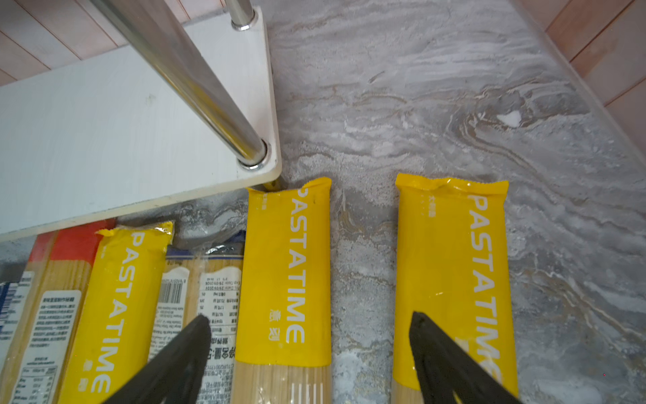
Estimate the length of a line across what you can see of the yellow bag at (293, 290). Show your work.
Physical size ~ 8.2 cm
Edge pixels: (241, 290), (330, 291)
Size in the image = sqrt((330 - 241)**2 + (291 - 290)**2) = 89 px
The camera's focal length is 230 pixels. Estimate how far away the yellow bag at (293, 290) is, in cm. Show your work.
Distance from the camera = focal length * physical size / size in the image = 230 * 8.2 / 89 = 21.2 cm
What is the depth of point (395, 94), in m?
0.26
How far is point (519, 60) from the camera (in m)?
0.25
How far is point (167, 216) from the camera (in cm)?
26.9
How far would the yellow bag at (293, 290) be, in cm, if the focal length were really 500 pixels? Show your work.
Distance from the camera = focal length * physical size / size in the image = 500 * 8.2 / 89 = 46.1 cm
